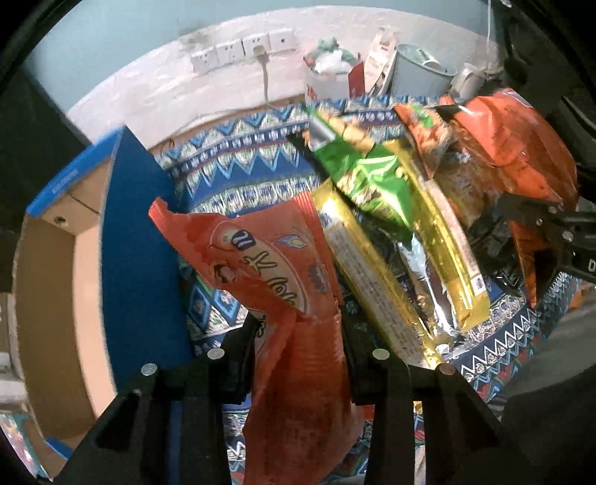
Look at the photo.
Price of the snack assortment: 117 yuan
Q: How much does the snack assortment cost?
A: The snack assortment costs 117 yuan.
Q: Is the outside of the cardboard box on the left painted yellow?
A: No, the outside of that cardboard box is blue.
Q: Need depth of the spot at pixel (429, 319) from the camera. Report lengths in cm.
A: Looks like 17.2 cm.
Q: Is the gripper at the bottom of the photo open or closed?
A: It is partly closed, with its jaws around a package.
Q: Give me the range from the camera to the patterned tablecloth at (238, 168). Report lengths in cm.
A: Roughly 23.0 cm from the viewpoint.
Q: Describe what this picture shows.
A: A gripper holds a snack package above a table covered with a patterned cloth, with other colorful snack packages to the right, an open cardboard box to the left, and power outlets on the wall behind.
